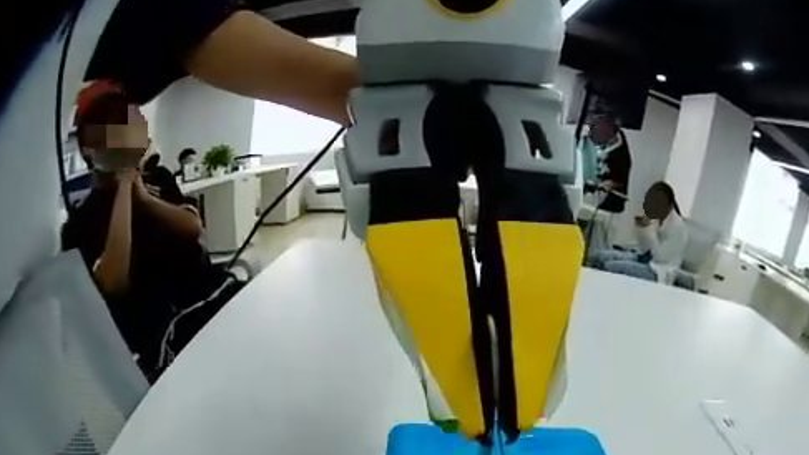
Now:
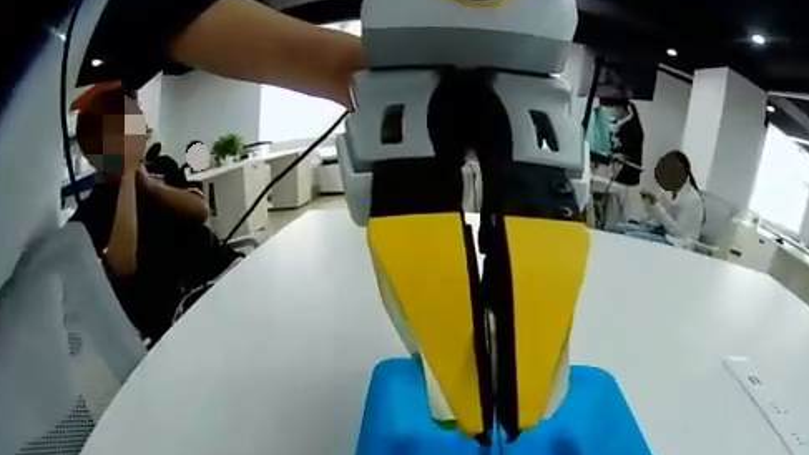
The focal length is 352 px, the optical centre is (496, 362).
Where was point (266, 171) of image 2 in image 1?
[256, 185]
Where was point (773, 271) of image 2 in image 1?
[754, 299]
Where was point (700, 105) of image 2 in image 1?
[686, 133]
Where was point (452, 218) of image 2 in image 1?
moved
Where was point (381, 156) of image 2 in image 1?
moved
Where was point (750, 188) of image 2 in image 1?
[733, 214]
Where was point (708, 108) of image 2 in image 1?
[694, 136]
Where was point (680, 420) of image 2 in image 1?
out of view
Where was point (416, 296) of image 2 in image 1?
moved
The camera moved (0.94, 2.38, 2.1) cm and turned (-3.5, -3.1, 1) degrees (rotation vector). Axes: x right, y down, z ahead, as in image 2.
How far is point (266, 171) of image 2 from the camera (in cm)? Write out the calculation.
Match in image 1: (256, 185)
Lens distortion: too large to triangulate
Depth by eye ≈ 252.9 cm
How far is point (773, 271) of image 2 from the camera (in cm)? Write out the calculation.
Match in image 1: (754, 299)
Lens distortion: too large to triangulate
Depth by eye ≈ 212.6 cm
